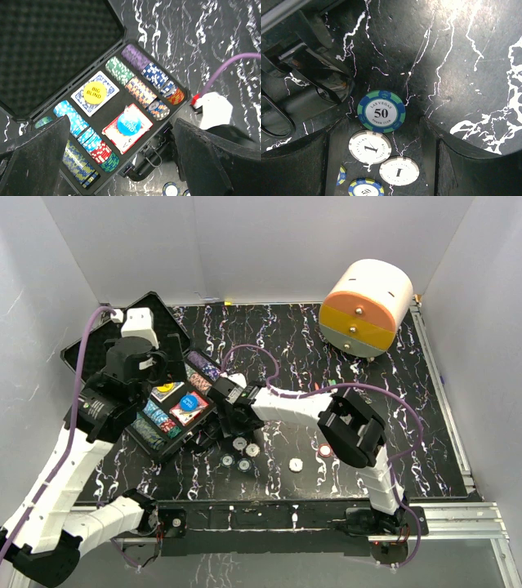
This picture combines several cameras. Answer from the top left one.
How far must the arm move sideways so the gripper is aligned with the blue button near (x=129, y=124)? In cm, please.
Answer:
1.4cm to the right
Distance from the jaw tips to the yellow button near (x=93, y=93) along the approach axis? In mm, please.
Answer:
172mm
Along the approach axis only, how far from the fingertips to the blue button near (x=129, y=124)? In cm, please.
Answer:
11.1cm
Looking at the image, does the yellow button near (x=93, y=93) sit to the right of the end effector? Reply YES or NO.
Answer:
NO
